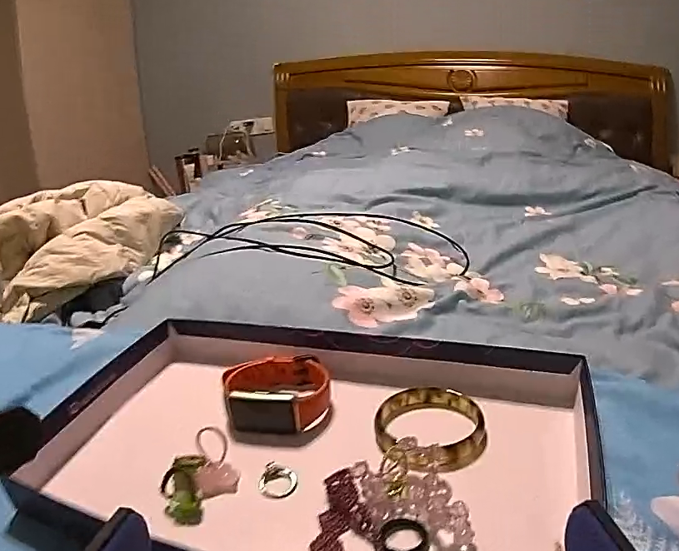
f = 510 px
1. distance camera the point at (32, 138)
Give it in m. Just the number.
2.129
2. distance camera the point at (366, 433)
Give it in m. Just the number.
0.278
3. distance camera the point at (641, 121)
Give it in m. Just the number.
1.838
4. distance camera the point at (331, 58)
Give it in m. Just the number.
2.314
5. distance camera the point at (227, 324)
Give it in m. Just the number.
0.362
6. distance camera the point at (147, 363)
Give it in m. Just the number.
0.351
